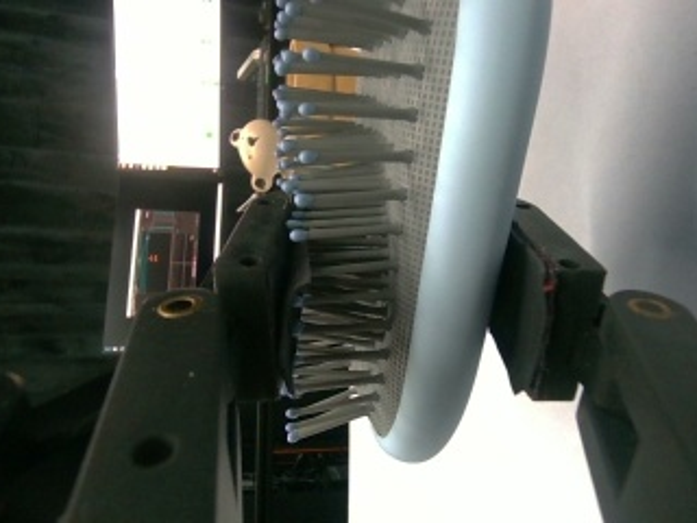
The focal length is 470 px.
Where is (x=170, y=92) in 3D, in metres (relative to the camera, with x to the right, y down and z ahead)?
(-0.612, -0.584, 1.654)

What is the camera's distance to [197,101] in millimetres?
1661

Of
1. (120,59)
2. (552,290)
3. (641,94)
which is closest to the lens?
(552,290)

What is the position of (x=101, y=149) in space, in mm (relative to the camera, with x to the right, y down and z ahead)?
(-1121, -510, 2184)

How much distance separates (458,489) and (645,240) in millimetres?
151

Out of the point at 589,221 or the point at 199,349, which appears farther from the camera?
the point at 589,221

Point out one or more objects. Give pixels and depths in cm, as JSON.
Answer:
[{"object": "bristles", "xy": [340, 219], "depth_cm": 9.9}]

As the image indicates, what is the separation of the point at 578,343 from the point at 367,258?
0.04 metres

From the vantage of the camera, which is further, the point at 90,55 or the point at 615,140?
the point at 90,55

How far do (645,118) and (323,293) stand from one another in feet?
0.31

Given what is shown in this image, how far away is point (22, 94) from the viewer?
2153 millimetres

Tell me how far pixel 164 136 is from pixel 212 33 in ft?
1.29

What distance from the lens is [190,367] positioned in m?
0.07

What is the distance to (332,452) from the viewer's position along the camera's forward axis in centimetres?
184.3

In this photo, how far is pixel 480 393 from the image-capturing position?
0.654ft

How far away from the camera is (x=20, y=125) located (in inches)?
84.89

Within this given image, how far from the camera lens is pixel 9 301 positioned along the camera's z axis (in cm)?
218.0

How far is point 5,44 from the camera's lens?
2.14 m
